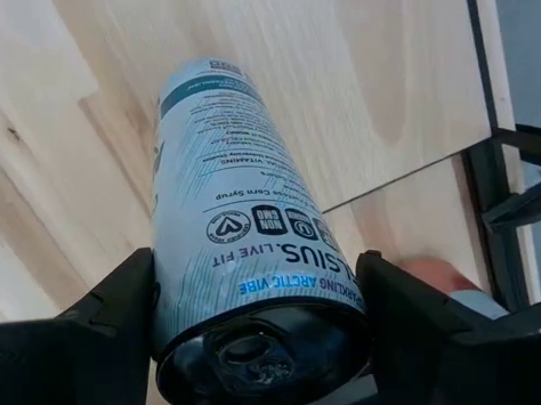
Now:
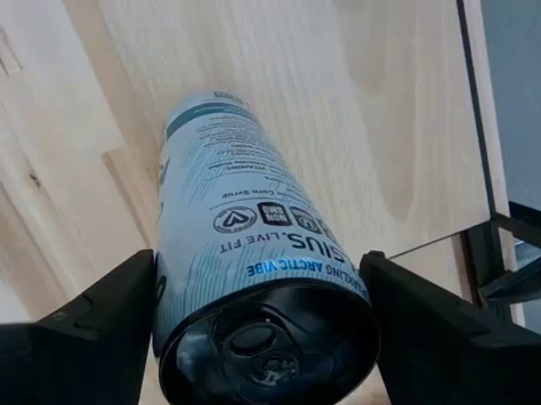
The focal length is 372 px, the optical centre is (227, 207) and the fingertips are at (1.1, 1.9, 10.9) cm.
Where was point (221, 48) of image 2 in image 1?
out of view
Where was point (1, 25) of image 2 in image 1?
out of view
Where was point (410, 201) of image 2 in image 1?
[402, 121]
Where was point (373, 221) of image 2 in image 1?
[363, 146]
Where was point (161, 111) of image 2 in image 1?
[134, 52]
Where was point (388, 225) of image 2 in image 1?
[379, 149]
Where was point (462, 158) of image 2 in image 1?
[459, 72]
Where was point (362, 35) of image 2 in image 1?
out of view
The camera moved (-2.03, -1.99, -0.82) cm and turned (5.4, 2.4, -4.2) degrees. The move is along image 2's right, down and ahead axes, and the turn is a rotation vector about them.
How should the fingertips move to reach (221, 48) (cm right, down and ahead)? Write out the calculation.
Match in image 1: out of view, so can't triangulate
Depth by eye ≈ 21.5 cm
Right of the camera = (x - centre x) × depth / focal length = (221 - 227) × 21.5 / 372 = -0.3 cm
Down from the camera = (y - centre y) × depth / focal length = (48 - 207) × 21.5 / 372 = -9.2 cm
From the fingertips = (right, down, depth) - fingertips = (-0.3, -9.2, 21.5) - (1.1, 1.9, 10.9) = (-1.4, -11.1, 10.6) cm
Between the fingers? no
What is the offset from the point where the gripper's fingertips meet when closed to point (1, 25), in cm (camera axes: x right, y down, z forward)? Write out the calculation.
Match in image 1: out of view, so can't triangulate
Depth by eye ≈ 24.2 cm
Right of the camera ≈ -14.9 cm
Down from the camera ≈ -12.0 cm
From the fingertips = (right, down, depth) - fingertips = (-14.9, -12.0, 24.2) - (1.1, 1.9, 10.9) = (-16.0, -13.9, 13.3) cm
Between the fingers? no
